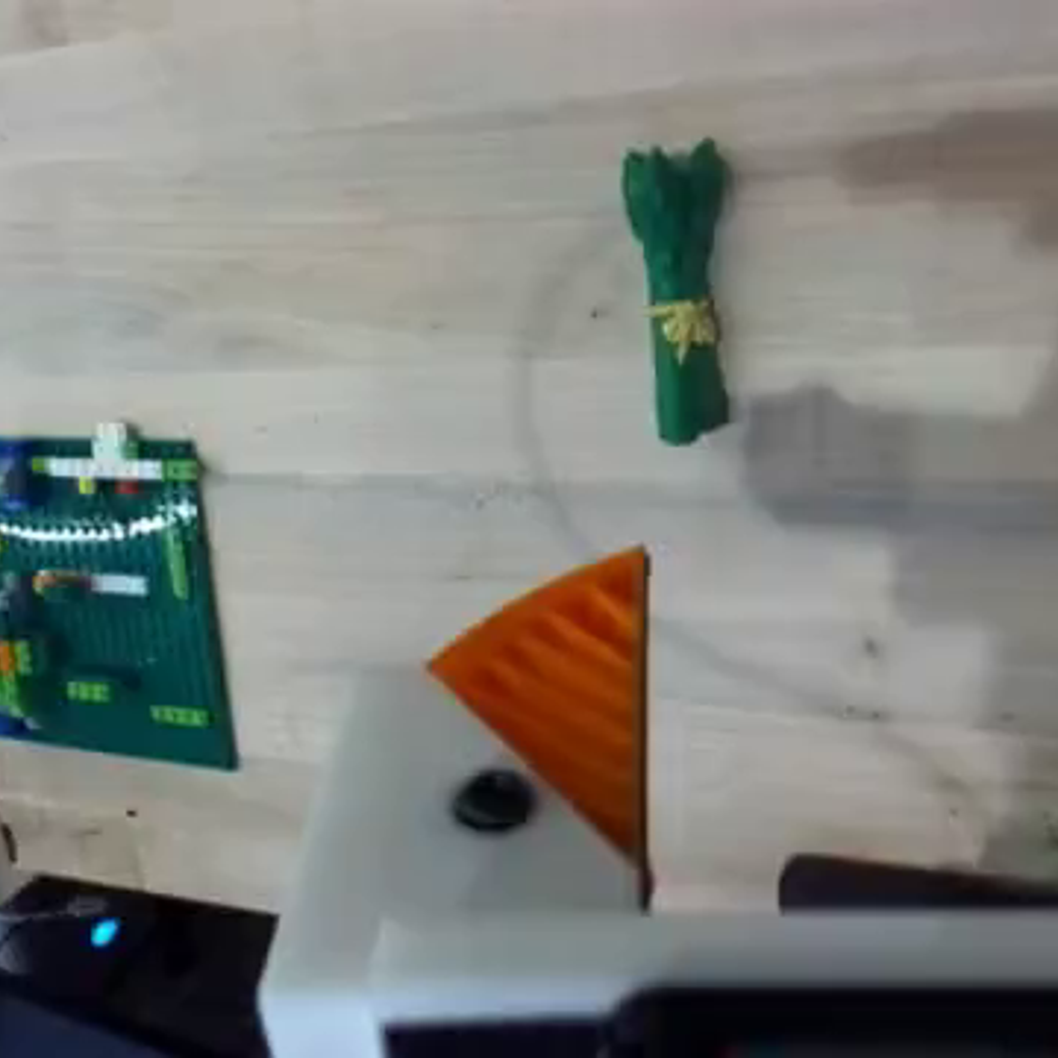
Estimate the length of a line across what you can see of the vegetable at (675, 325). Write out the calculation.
Real size ~ 9.7 cm
Edge pixels: (674, 154), (677, 445)
Size in the image = sqrt((677 - 674)**2 + (445 - 154)**2) = 291 px
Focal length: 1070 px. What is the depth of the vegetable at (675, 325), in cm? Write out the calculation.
Distance = focal length * real size / size in the image = 1070 * 9.7 / 291 = 35.7 cm
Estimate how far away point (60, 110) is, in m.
0.466
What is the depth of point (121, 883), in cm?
57.1
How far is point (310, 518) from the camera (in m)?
0.472
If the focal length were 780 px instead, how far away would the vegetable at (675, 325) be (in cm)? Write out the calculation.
Distance = focal length * real size / size in the image = 780 * 9.7 / 291 = 26.0 cm
